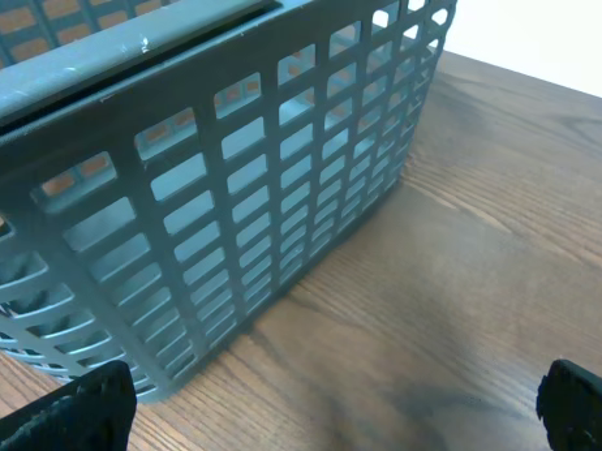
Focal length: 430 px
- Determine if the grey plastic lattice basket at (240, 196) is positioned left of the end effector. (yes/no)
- yes
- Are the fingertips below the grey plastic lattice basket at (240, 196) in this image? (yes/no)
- yes
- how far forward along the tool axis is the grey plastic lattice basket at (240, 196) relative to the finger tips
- roughly 5.4 in
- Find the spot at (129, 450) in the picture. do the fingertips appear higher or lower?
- higher
